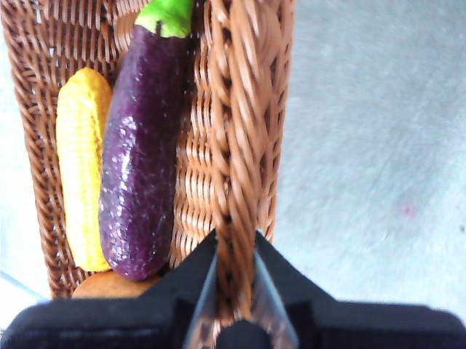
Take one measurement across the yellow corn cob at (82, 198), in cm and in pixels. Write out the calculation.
Real size ≈ 12.8 cm
Edge pixels: (82, 270), (84, 67)
Apparent size = √((84 - 82)² + (270 - 67)²) = 203 px
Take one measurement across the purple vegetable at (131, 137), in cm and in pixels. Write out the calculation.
Real size ≈ 3.8 cm
Edge pixels: (104, 134), (176, 142)
Apparent size = √((176 - 104)² + (142 - 134)²) = 72 px
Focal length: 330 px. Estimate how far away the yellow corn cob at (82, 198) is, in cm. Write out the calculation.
Depth = focal length · real size / apparent size = 330 · 12.8 / 203 = 20.8 cm
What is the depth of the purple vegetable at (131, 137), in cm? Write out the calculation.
Depth = focal length · real size / apparent size = 330 · 3.8 / 72 = 17.4 cm
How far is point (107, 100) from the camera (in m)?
0.204
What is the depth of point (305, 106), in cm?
28.0
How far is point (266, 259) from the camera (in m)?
0.102
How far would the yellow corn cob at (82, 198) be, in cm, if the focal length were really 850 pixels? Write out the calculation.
Depth = focal length · real size / apparent size = 850 · 12.8 / 203 = 53.6 cm
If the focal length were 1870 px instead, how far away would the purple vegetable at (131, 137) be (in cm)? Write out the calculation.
Depth = focal length · real size / apparent size = 1870 · 3.8 / 72 = 98.7 cm
